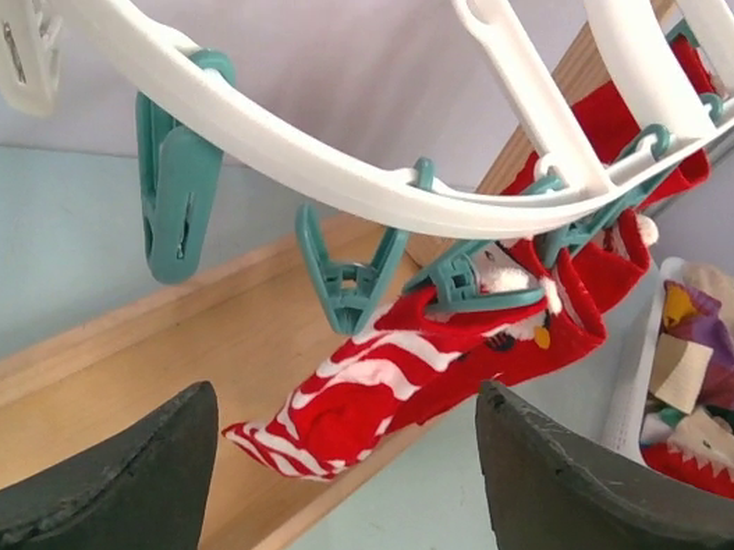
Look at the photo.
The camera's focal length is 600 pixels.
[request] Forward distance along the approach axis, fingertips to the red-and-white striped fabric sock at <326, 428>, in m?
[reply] 0.063 m
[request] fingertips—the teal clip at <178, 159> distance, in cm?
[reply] 7.1 cm
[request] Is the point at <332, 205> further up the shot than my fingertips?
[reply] Yes
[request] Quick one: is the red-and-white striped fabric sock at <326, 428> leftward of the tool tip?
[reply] Yes
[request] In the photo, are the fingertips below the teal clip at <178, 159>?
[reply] Yes
